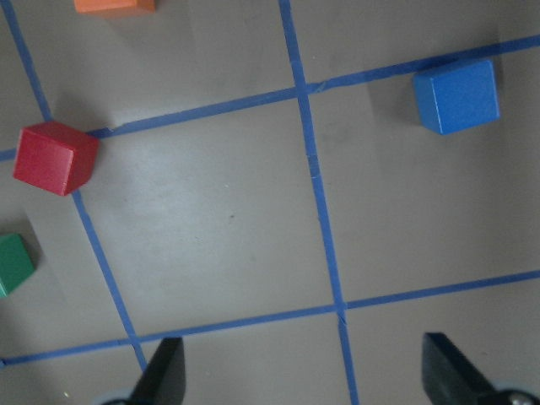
> If you cut the photo in half but wanted to keep the blue block at [456, 93], which half would you throw away, left or right? Answer in JSON.
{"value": "left"}
> Suppose someone nudged the blue block at [456, 93] closer to the gripper. In the camera's view, would it shift right or left? Answer in JSON.
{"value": "left"}
> If y coordinates were measured upward from the bottom edge of the photo, which of the blue block at [456, 93] or the red block at [55, 159] would have the smaller y? Answer in JSON.
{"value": "the red block"}
> Plotting raw top-origin pixel (x, y) centers on a standard y-up chart, which point sits nearer the chart's bottom, the blue block at [456, 93] or the red block at [55, 159]? Answer in JSON.
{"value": "the blue block"}
